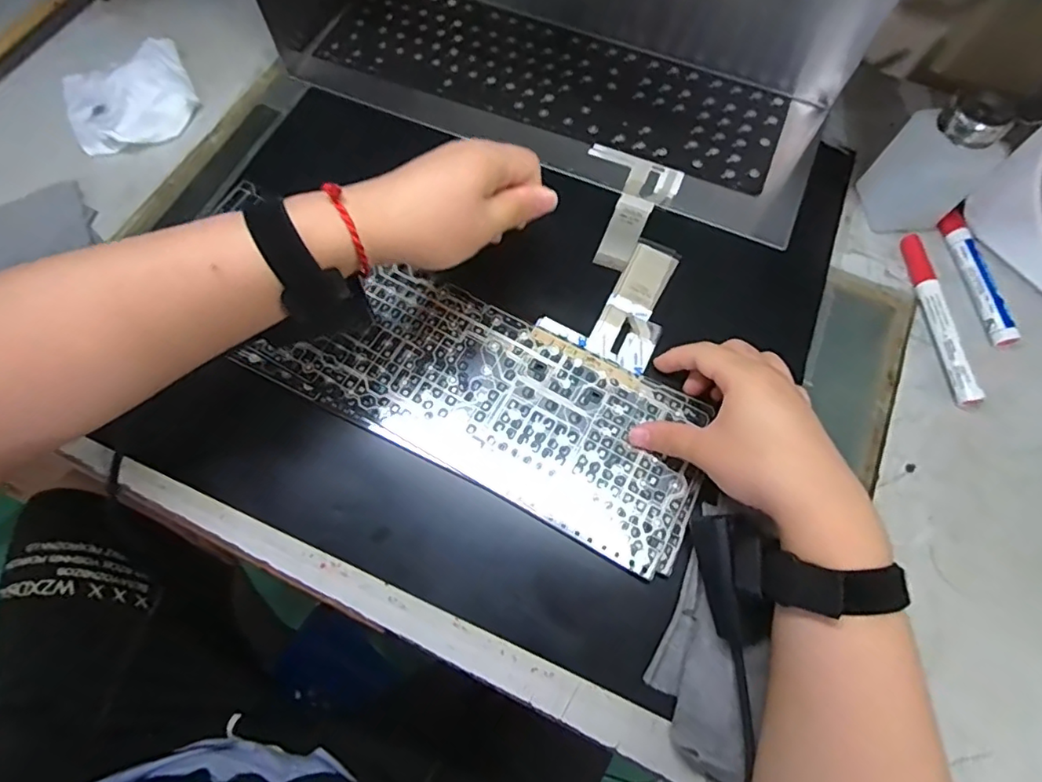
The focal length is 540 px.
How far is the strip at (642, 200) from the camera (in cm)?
44.6
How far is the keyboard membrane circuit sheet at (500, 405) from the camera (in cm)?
38.8
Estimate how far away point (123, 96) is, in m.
0.46
